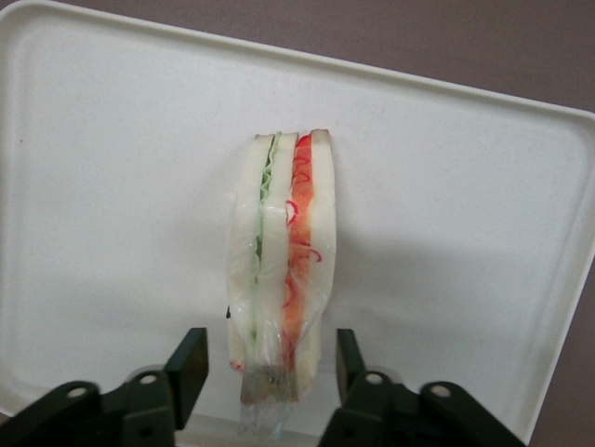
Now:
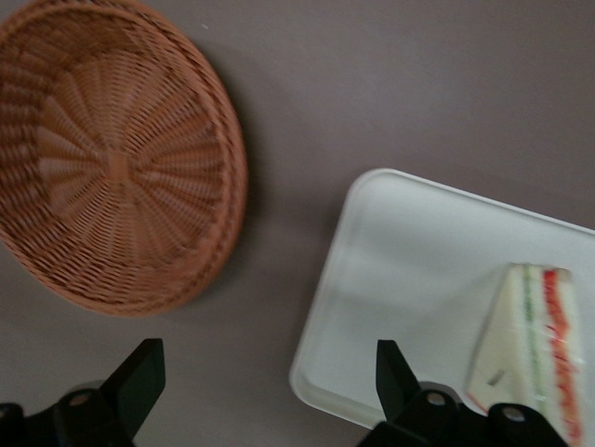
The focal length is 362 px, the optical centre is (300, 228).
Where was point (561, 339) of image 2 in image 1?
[302, 217]
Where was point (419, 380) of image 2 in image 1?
[175, 342]
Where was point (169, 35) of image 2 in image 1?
out of view
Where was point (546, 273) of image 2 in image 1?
[299, 139]
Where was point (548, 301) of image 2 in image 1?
[296, 172]
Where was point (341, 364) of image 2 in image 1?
[59, 339]
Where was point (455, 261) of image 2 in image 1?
[178, 145]
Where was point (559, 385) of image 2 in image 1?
[285, 280]
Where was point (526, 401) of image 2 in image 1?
[243, 319]
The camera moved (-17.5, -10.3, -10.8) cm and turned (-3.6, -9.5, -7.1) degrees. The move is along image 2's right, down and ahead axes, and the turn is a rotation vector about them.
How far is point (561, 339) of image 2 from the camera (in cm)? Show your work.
In image 1: (302, 217)
Lens distortion: small
With the camera's turn undone = (302, 217) rotated by (3.6, 9.5, 7.1) degrees = (365, 198)
Disparity in x = 365 - 561 = -196 px
Pixels from centre = 365 - 300 = 65 px
Depth = (focal length * move right - pixels from centre * move ahead) / disparity = (362 * (-17.5) - 65 * (-10.8)) / (-196) = (-6335 - (-702)) / (-196) = -5633 / (-196) = 28.7 cm
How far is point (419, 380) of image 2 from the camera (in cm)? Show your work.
In image 1: (175, 342)
Lens distortion: small
With the camera's turn undone = (175, 342) rotated by (3.6, 9.5, 7.1) degrees = (230, 301)
Disparity in x = 230 - 419 = -189 px
Pixels from centre = 230 - 300 = -70 px
Depth = (focal length * move right - pixels from centre * move ahead) / disparity = (362 * (-17.5) - (-70) * (-10.8)) / (-189) = (-6335 - 756) / (-189) = -7091 / (-189) = 37.5 cm
